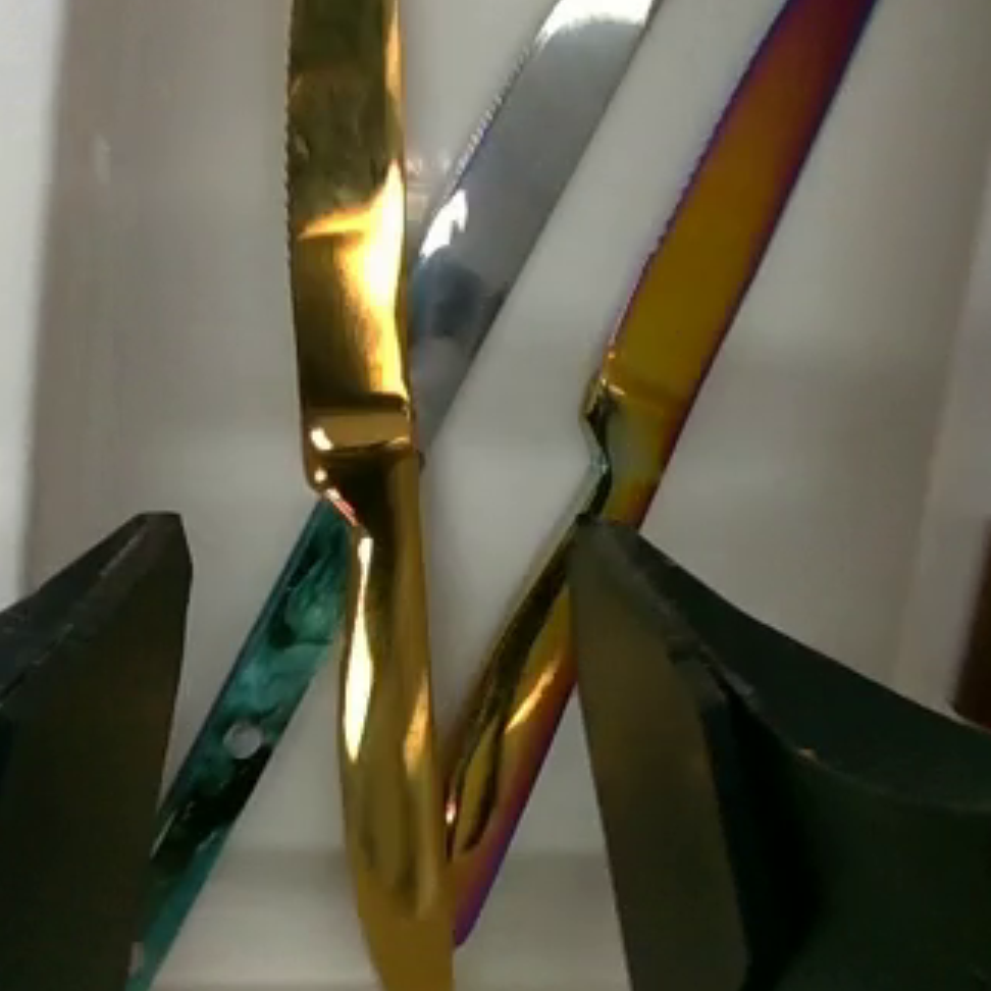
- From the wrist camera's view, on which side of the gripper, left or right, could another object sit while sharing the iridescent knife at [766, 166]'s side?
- Right
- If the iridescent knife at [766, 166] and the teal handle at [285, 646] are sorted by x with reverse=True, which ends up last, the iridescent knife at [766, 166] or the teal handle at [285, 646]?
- The teal handle
